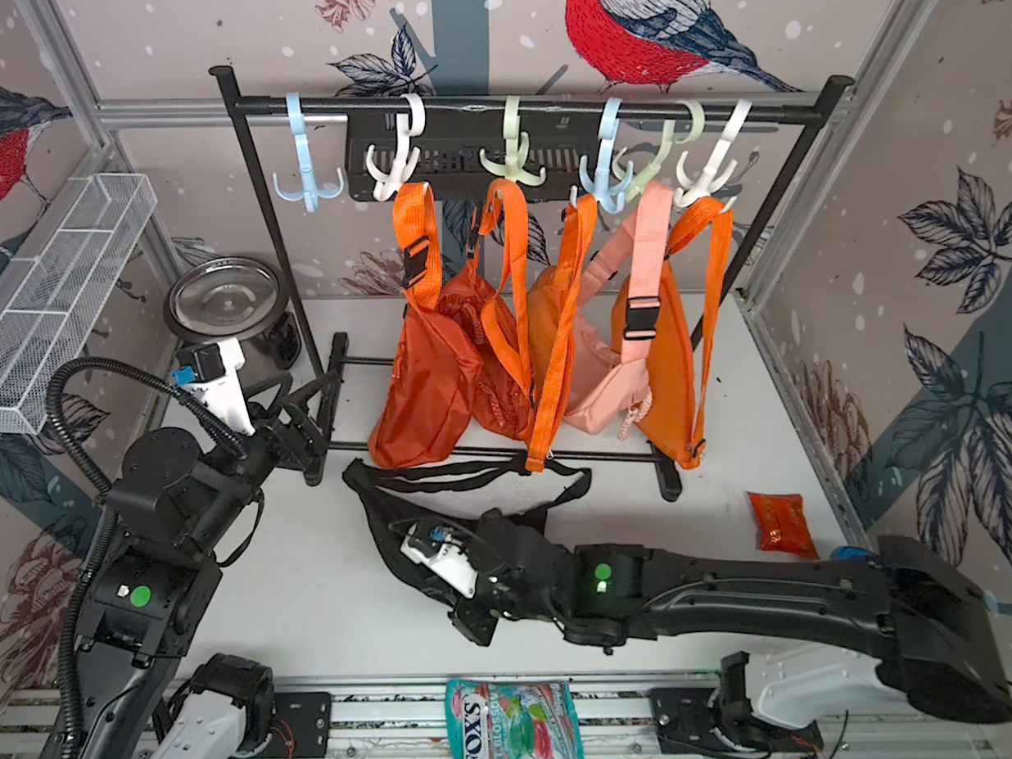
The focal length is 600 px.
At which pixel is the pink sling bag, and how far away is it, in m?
(612, 394), 0.857 m
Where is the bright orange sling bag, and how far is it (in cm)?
(679, 364), 89.5 cm
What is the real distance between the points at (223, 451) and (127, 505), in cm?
11.5
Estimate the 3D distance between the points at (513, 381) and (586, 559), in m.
0.302
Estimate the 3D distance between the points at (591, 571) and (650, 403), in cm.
41.2
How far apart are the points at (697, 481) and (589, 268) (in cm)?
39.2
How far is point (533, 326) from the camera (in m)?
0.929
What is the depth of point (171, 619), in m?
0.452
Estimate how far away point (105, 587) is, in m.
0.463
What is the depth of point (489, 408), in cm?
96.7
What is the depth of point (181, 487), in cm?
44.8
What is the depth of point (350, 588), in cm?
86.8
